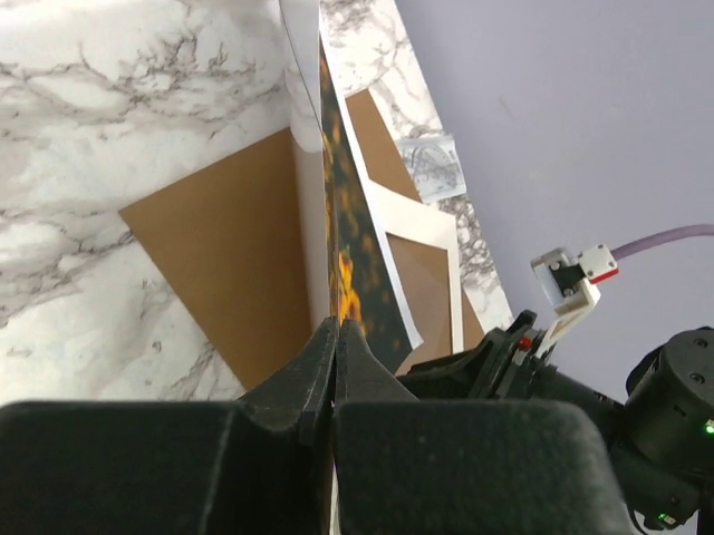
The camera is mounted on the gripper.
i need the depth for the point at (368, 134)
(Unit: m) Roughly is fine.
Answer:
0.49 m
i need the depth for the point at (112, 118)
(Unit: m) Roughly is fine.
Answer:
0.31 m
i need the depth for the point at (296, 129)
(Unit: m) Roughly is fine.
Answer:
0.40 m
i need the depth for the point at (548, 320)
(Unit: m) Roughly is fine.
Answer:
0.65 m
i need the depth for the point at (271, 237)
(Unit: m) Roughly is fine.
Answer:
0.39 m
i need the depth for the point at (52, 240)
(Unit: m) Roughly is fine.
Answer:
0.28 m
